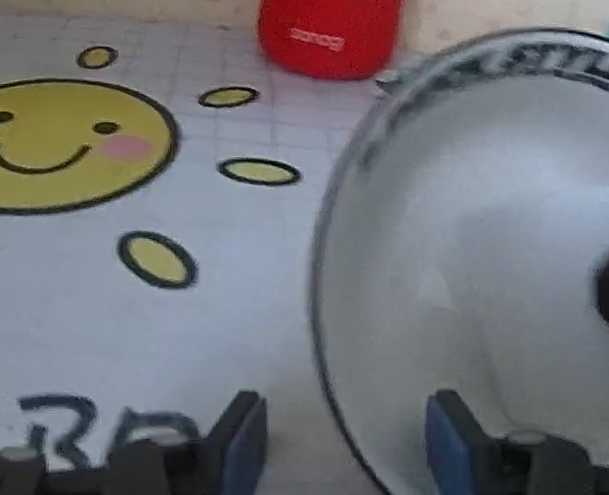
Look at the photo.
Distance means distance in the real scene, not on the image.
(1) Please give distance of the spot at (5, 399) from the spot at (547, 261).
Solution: 0.14 m
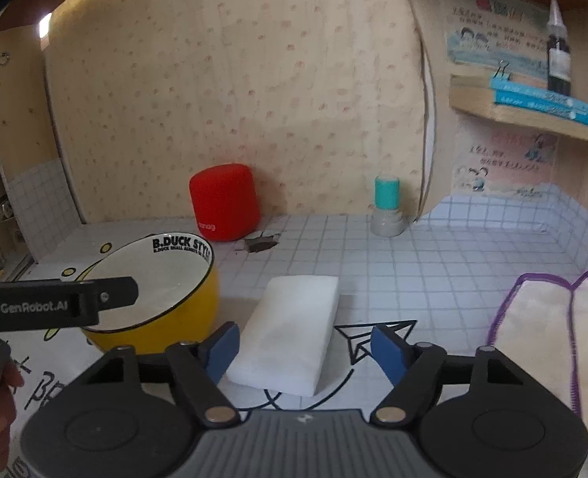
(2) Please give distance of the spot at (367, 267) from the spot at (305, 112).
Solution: 0.19 m
